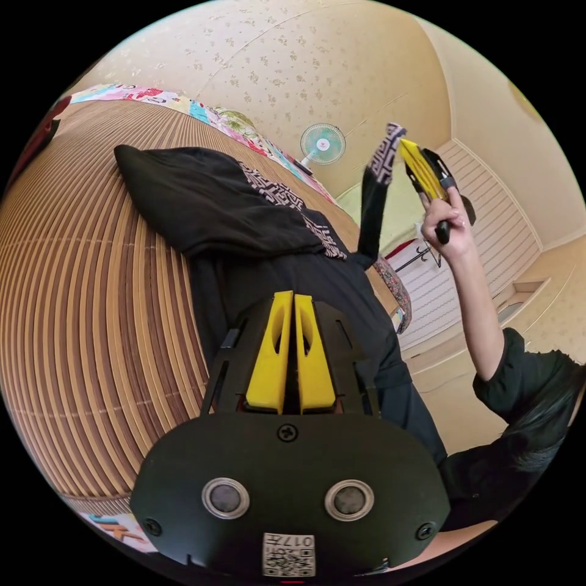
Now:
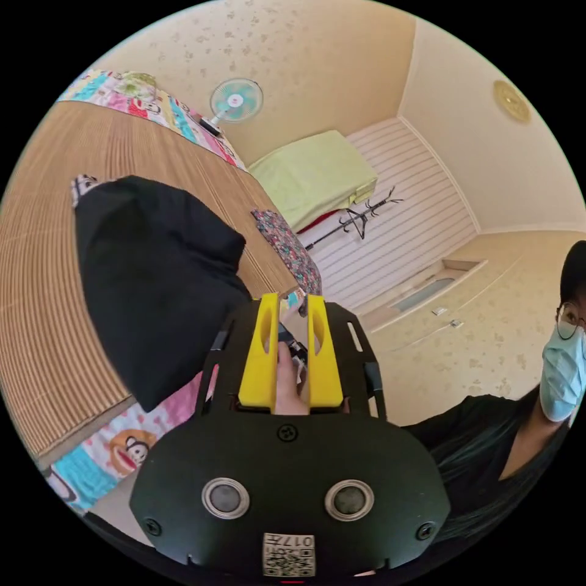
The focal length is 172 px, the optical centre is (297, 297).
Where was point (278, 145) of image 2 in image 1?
[355, 180]
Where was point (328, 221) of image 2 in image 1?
[406, 250]
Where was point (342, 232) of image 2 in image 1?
[420, 261]
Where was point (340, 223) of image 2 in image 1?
[418, 252]
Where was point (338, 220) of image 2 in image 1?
[416, 249]
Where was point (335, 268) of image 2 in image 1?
[417, 295]
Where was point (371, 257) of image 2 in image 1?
[448, 284]
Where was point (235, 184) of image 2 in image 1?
[343, 220]
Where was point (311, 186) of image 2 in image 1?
[390, 218]
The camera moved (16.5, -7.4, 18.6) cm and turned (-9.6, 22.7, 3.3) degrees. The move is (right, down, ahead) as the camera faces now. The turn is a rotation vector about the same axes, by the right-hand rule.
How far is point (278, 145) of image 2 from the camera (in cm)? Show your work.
Match in image 1: (355, 180)
Lens distortion: too large to triangulate
Estimated depth: about 156.2 cm
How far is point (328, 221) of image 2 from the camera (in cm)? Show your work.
Match in image 1: (406, 250)
Lens distortion: too large to triangulate
Estimated depth: about 215.3 cm
